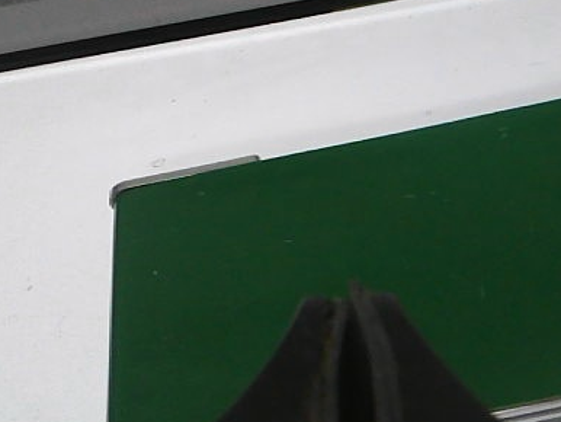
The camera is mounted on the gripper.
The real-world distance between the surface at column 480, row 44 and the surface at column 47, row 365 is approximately 340 mm.
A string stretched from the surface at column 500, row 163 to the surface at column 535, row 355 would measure 99 mm.
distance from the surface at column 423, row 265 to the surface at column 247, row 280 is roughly 82 mm
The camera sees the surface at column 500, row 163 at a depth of 344 mm.
